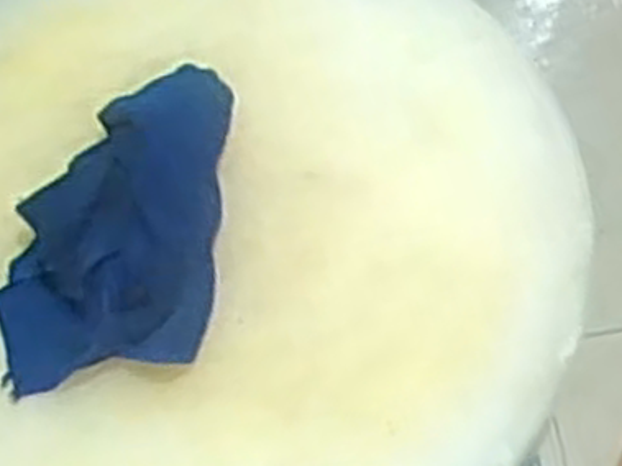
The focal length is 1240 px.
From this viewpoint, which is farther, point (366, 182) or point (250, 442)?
point (366, 182)

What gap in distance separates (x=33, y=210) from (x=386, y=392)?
18.3 cm

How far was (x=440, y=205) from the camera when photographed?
0.603 meters

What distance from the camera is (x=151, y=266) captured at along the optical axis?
0.565 metres

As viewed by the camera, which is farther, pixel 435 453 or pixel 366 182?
pixel 366 182

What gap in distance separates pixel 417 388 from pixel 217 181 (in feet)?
0.443

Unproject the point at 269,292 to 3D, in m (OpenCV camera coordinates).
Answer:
(-0.019, 0.028, 0.586)

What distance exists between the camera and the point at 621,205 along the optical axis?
1671 millimetres

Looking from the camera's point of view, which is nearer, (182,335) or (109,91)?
(182,335)

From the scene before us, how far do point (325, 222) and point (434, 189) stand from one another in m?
0.055

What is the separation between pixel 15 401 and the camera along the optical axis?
0.557 m

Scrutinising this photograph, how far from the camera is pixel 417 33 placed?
0.634m

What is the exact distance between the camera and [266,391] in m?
0.562

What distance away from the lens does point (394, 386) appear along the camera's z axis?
56.0 centimetres

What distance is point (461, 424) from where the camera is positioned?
543 millimetres

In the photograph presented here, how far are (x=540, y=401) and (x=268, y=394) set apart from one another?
0.404ft

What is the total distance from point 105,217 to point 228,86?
0.312 ft

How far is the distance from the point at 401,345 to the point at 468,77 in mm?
142

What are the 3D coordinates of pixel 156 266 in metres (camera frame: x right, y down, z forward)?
(-0.070, 0.015, 0.565)

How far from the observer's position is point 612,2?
1.788 meters

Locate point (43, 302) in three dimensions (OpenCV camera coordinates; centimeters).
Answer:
(-12.1, 3.2, 56.2)
